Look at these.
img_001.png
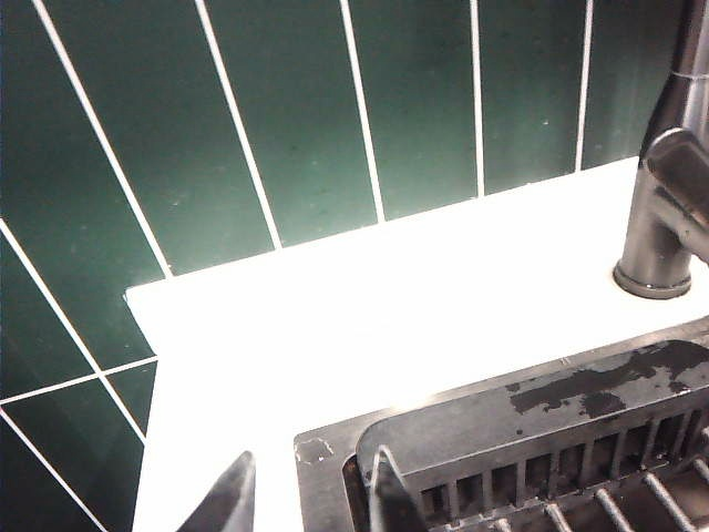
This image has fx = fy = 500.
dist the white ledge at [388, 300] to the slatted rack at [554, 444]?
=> 16.1 cm
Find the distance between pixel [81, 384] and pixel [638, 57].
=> 46.7 cm
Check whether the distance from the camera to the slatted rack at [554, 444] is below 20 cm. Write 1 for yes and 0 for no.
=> 0
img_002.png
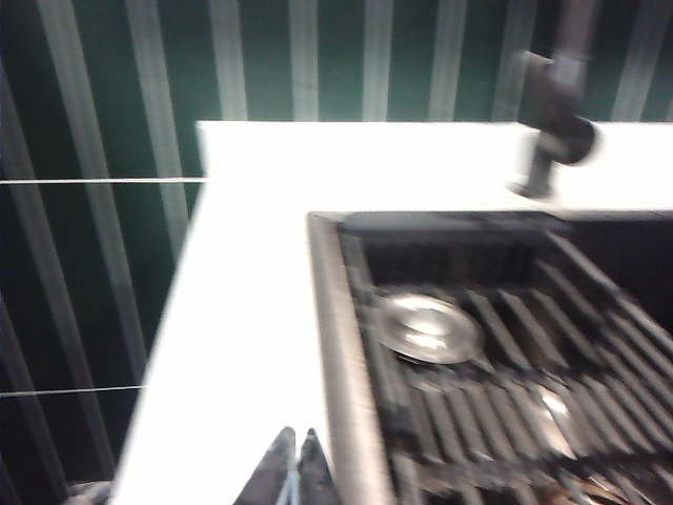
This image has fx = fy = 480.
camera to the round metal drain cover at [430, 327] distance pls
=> 38.7 cm
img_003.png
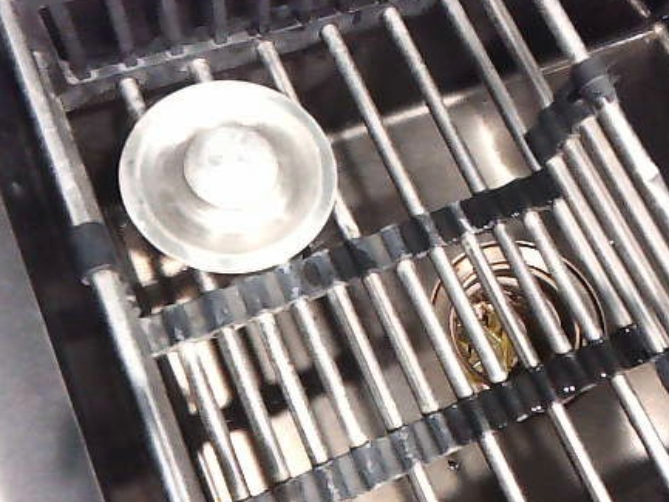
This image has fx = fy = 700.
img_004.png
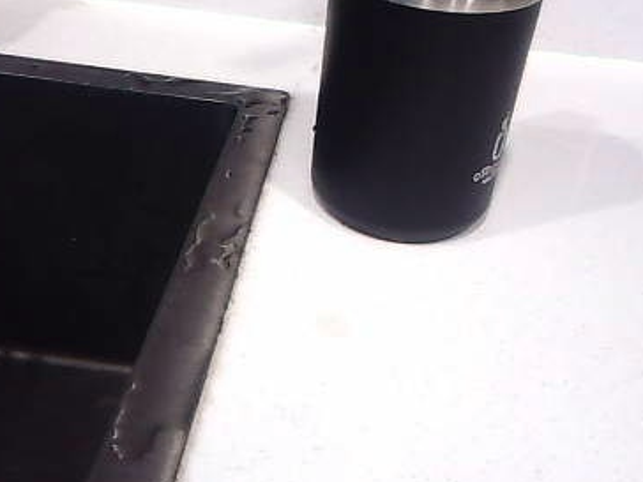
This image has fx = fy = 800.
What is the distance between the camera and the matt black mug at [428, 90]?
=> 30.3 cm
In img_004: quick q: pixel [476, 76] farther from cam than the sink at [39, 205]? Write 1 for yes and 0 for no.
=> 0
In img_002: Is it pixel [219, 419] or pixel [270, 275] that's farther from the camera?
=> pixel [270, 275]
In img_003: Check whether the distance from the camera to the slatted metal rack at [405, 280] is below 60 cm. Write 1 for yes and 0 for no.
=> 1
